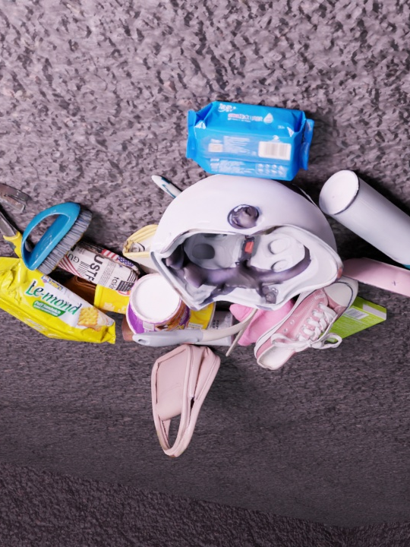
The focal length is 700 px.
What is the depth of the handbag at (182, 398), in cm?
152.9
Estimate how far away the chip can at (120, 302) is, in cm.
126.8
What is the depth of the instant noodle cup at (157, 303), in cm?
117.2
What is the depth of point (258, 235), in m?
0.894
